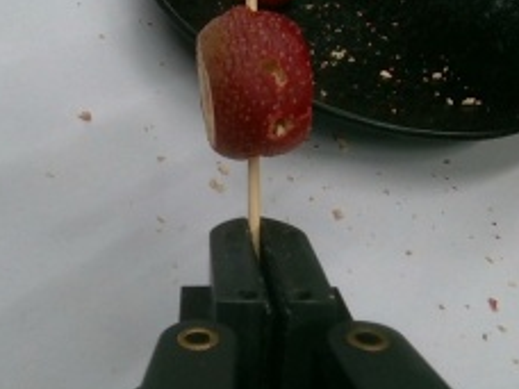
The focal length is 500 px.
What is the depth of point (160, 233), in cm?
15.7
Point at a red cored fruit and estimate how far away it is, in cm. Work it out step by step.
Location: (253, 67)
Edges: (249, 11), (262, 156)
Span in pixels = √((262 − 249)² + (156 − 11)²) = 146 px
Real span ≈ 2.3 cm
Depth = focal length × real span ÷ span in pixels = 500 × 2.3 ÷ 146 = 7.9 cm
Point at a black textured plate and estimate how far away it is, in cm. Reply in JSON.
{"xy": [442, 35], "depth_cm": 23.3}
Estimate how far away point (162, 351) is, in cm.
6.9
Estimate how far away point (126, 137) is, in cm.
17.7
